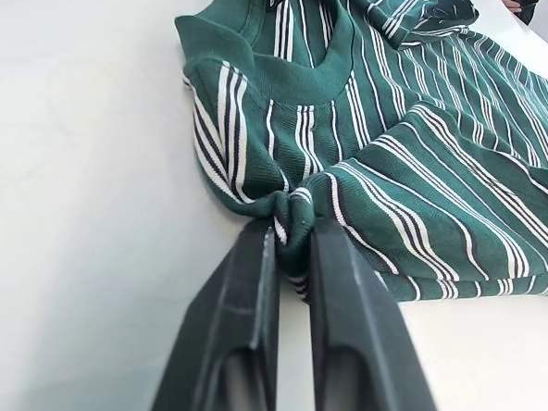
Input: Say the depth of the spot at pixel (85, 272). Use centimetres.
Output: 7.5
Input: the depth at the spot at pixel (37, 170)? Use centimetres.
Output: 8.3
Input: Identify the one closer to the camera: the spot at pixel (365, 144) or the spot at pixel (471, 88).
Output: spot at pixel (365, 144)
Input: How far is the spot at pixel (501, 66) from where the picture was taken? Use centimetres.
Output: 33.5
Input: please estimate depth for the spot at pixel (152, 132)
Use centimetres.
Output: 9.8
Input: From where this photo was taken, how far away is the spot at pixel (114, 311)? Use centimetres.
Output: 7.3
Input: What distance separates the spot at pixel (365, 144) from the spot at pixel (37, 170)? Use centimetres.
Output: 13.0
